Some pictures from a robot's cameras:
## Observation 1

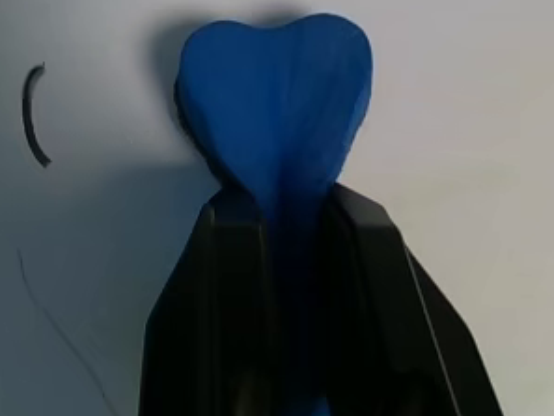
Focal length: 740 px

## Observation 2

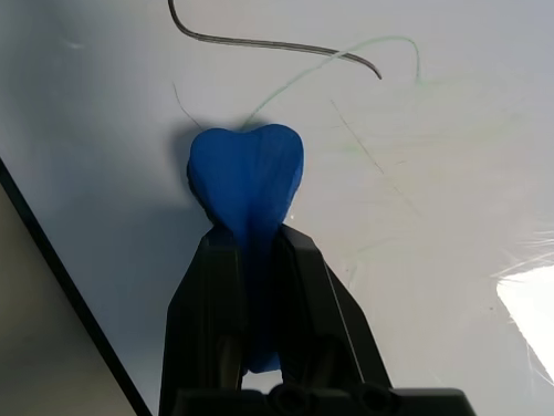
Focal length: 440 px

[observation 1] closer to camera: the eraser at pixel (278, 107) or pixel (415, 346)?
pixel (415, 346)

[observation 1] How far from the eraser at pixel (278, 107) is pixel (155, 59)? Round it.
0.05 m

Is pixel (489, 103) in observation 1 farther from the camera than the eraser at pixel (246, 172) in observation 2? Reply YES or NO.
YES

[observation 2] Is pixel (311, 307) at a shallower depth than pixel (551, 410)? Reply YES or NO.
YES

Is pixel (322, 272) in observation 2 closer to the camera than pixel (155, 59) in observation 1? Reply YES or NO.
YES

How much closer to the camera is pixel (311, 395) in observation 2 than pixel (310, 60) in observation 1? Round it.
0.08 m

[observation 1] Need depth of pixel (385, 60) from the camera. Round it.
0.18 m

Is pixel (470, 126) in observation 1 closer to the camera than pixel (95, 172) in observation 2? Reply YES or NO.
NO

